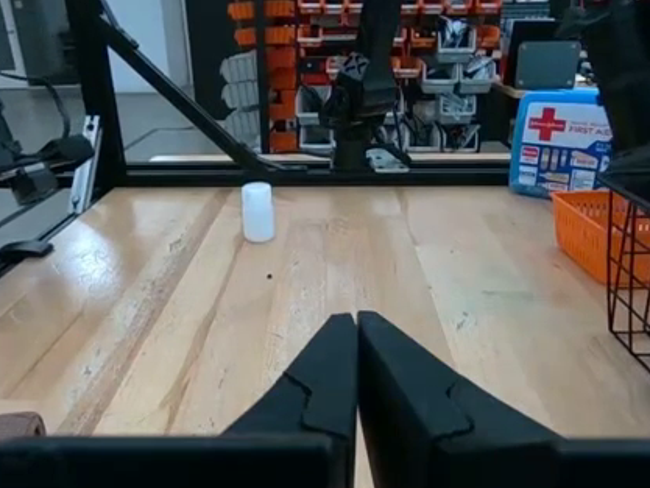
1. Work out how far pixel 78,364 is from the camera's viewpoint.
36.7 centimeters
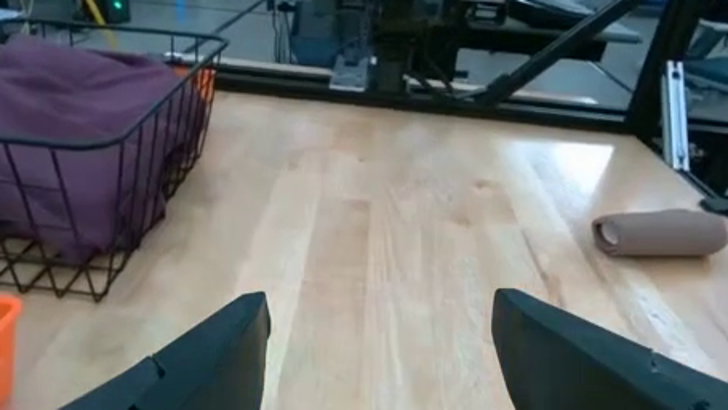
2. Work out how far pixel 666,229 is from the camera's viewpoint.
45.2 centimeters
